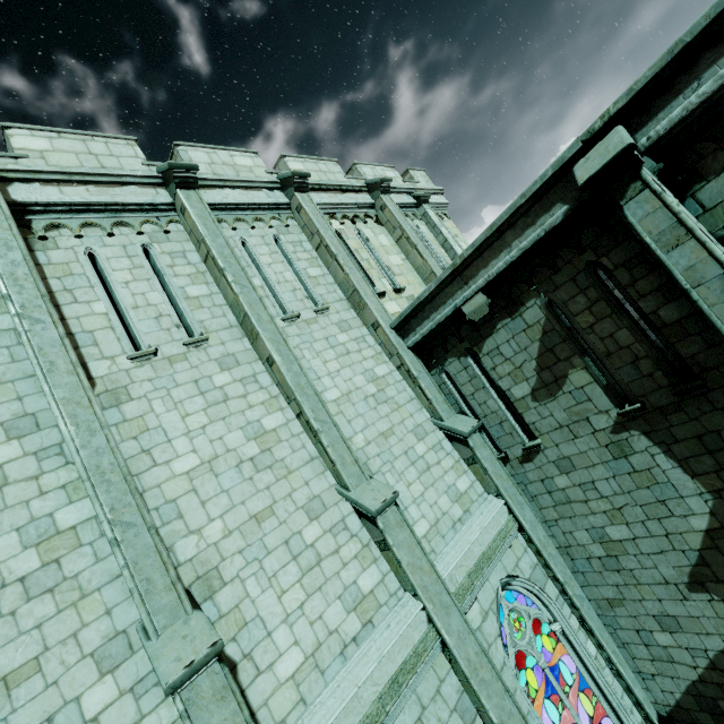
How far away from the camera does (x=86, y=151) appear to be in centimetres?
769

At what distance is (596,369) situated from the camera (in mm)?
6719

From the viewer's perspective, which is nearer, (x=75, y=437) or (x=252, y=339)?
(x=75, y=437)

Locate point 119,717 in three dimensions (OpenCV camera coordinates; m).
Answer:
(-2.76, 4.05, 4.12)

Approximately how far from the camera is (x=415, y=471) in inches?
311

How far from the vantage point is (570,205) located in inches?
237

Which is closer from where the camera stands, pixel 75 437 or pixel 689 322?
pixel 75 437

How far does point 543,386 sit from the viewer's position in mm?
7457

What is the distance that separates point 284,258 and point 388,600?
25.9 feet

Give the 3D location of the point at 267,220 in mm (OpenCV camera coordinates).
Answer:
(-2552, -3836, 9781)

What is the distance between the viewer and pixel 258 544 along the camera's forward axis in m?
5.72

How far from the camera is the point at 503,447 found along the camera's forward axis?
8.52 metres

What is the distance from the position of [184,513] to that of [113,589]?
1.17 m

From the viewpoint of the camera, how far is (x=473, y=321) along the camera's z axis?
8.05m

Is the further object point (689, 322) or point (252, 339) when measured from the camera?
point (252, 339)

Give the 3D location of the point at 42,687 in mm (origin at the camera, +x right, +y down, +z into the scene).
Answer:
(-3523, 3585, 3990)

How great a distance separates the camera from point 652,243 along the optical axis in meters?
5.26

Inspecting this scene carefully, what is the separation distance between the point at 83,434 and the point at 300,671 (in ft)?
14.7

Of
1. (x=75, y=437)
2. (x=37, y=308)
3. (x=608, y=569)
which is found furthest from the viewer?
(x=608, y=569)

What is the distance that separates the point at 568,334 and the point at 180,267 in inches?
315

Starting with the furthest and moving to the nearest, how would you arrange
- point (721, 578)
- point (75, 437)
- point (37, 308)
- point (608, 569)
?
point (608, 569) → point (721, 578) → point (37, 308) → point (75, 437)

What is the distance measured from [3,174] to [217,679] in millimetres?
8780

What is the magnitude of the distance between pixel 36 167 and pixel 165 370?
179 inches
